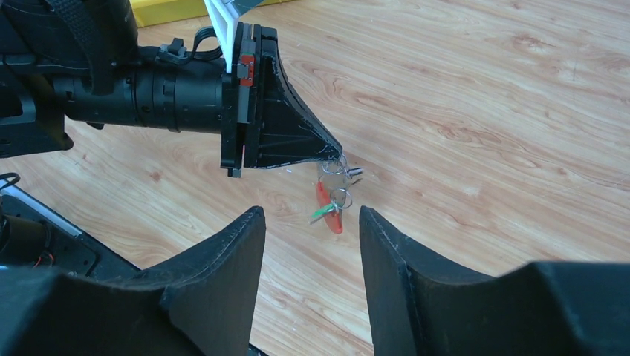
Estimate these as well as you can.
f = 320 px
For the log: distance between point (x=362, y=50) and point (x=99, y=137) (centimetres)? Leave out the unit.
43.8
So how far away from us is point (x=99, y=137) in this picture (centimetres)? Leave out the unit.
50.0
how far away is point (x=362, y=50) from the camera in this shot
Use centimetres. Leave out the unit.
50.0
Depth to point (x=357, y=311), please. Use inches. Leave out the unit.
14.8
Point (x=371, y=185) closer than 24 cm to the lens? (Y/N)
N.
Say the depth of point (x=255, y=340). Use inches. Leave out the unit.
14.8
